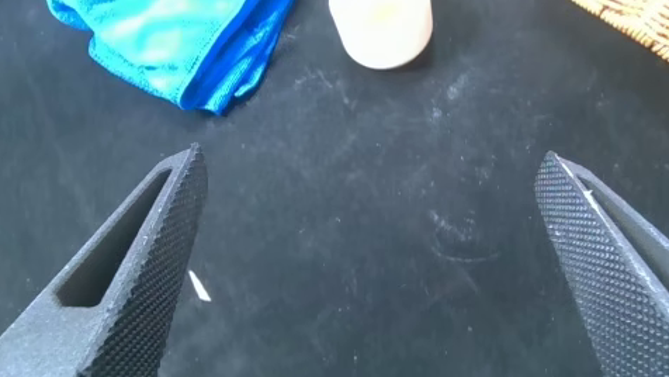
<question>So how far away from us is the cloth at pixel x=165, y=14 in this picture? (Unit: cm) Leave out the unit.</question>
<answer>29.0</answer>
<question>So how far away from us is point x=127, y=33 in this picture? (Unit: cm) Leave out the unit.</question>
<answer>29.2</answer>
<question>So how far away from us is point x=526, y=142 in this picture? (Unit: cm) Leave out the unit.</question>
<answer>23.6</answer>
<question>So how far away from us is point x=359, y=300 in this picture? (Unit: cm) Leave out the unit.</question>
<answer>23.1</answer>
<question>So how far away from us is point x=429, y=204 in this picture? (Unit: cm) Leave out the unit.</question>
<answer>23.9</answer>
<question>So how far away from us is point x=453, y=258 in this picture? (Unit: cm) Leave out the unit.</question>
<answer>22.6</answer>
